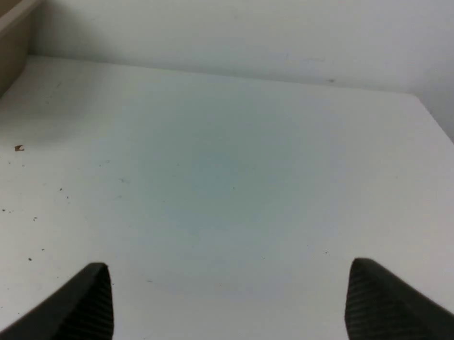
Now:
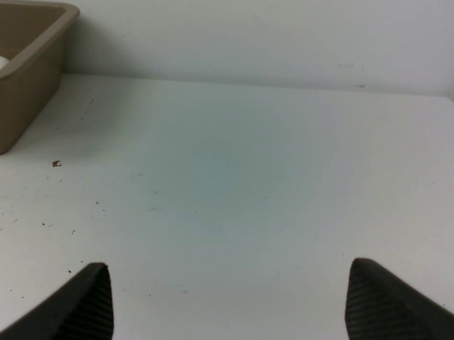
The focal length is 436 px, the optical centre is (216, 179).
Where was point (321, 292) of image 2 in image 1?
[286, 283]
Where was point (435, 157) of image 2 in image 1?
[401, 153]
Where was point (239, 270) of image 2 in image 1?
[206, 261]
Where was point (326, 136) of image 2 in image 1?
[296, 129]
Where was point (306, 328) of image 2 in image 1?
[270, 319]
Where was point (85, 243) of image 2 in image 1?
[48, 230]
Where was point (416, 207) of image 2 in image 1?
[381, 202]
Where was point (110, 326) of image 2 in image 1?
on the gripper
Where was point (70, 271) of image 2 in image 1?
[32, 260]
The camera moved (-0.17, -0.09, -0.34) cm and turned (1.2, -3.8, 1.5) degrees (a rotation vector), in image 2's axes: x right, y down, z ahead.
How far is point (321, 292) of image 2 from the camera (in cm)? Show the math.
Match in image 1: (286, 283)
Lens distortion: small
Corrected for the turn = (286, 283) rotated by (-1.2, 3.8, -1.5) degrees = (319, 292)
Disparity in x = 319 - 321 = -2 px, too small to triangulate
Estimated depth ≈ 30.7 cm
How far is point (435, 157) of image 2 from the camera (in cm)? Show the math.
Match in image 1: (401, 153)
Lens distortion: small
Corrected for the turn = (401, 153) rotated by (-1.2, 3.8, -1.5) degrees = (435, 156)
Disparity in y = 156 - 157 = -1 px, too small to triangulate
Estimated depth ≈ 45.7 cm
